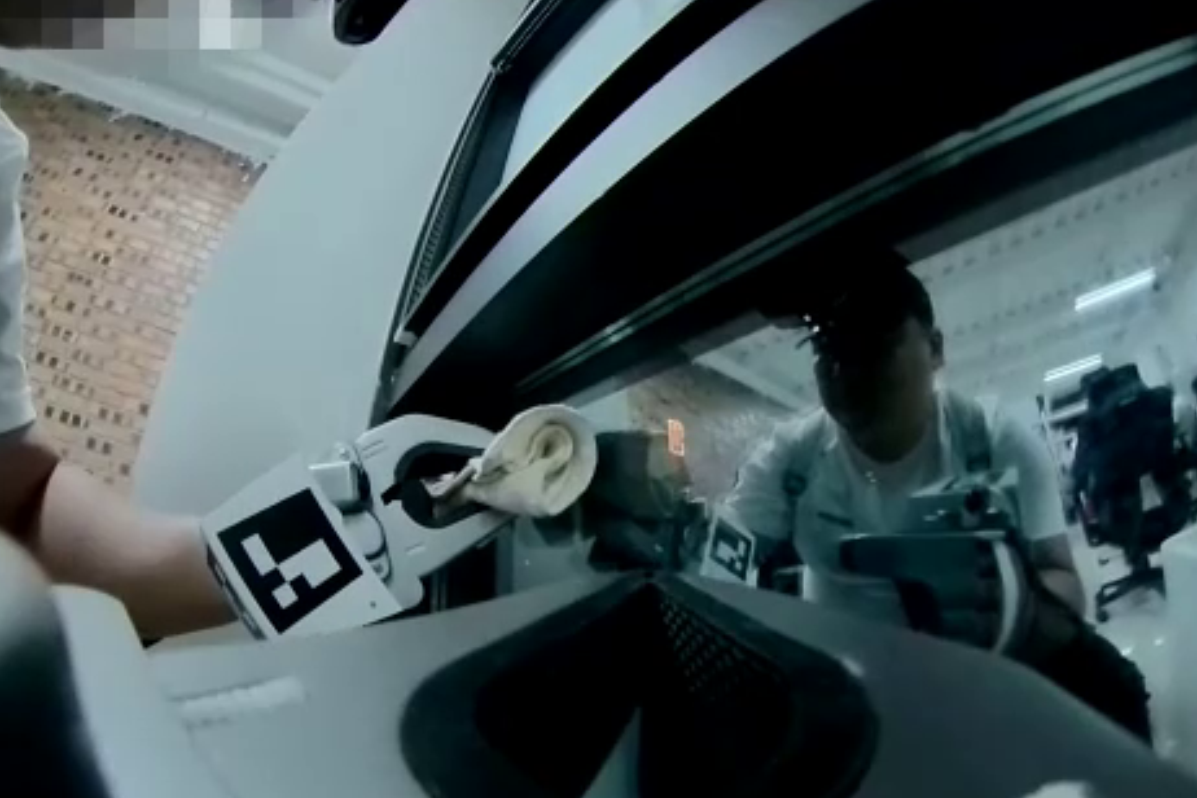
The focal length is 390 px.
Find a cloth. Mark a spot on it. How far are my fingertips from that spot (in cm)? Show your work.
Where the fingertips would meet: at (631, 559), depth: about 10.7 cm
Cloth: at (529, 467), depth: about 22.9 cm
Forward = object depth - fingertip depth = 22.9 - 10.7 = 12.2 cm
Right of the fingertips: about -6.9 cm
Down from the fingertips: about 0.4 cm
Distance = sqrt(forward^2 + right^2 + down^2) = sqrt(12.2^2 + (-6.9)^2 + 0.4^2) = 14.0 cm
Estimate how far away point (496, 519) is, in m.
0.239
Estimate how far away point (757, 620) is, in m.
0.070
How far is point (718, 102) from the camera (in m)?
0.149
